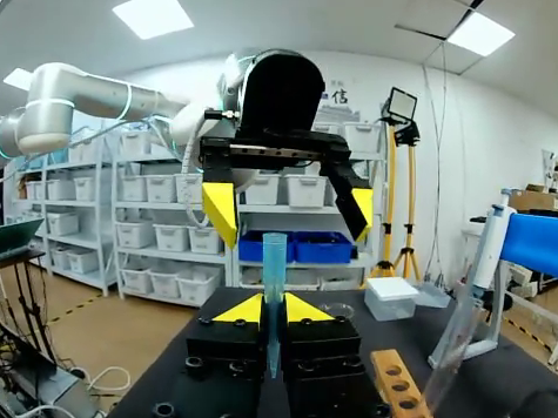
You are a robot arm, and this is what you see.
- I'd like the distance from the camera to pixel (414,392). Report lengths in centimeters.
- 17.4 centimeters.
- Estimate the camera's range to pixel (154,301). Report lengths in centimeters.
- 205.6 centimeters.
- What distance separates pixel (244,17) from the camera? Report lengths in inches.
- 68.0 inches.
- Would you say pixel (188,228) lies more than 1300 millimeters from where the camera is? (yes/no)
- Yes.
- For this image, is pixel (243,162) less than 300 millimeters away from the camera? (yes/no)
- Yes.
